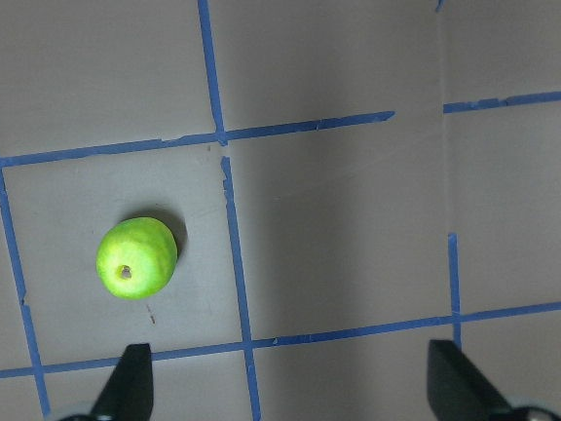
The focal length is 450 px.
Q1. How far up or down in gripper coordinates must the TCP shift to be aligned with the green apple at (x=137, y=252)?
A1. It's 3.2 centimeters down in the gripper's frame.

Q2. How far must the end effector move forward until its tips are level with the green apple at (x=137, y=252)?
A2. Something like 26.8 centimeters.

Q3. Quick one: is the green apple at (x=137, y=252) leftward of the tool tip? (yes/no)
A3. yes

